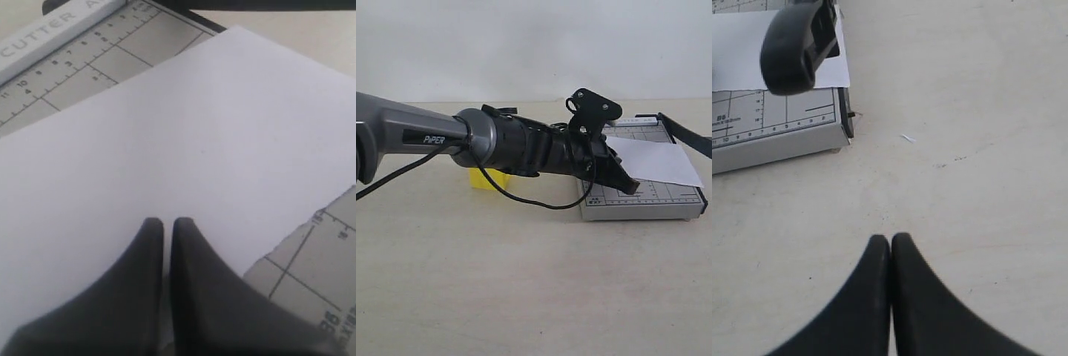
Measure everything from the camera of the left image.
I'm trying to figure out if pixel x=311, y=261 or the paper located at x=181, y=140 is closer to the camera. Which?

pixel x=311, y=261

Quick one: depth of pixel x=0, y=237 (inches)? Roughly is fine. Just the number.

5

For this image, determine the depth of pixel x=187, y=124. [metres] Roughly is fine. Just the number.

0.17

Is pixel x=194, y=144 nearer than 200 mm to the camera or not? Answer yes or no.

Yes.

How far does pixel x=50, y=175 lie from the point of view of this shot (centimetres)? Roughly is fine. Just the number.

15

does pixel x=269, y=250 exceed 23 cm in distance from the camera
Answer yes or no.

No.

